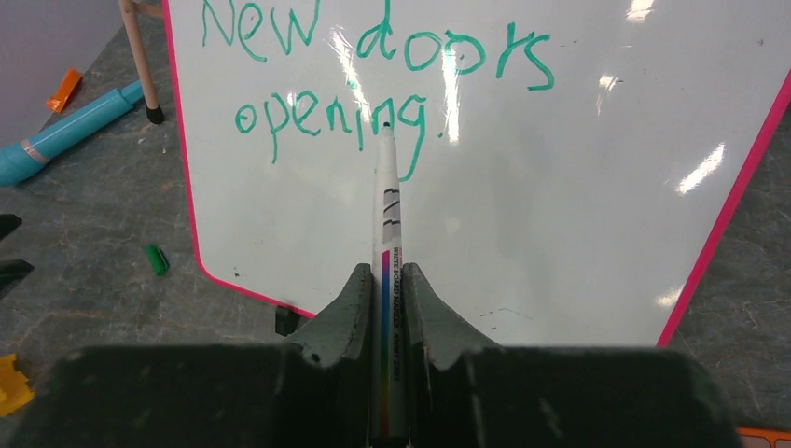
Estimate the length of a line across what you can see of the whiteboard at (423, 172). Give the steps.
Physical size ≈ 42.5 cm
Edges: (186, 172), (751, 172)
Size in the image = 751 − 186 = 565 px
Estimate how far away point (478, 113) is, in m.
0.262
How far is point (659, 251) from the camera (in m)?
0.251
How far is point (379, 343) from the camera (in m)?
0.109
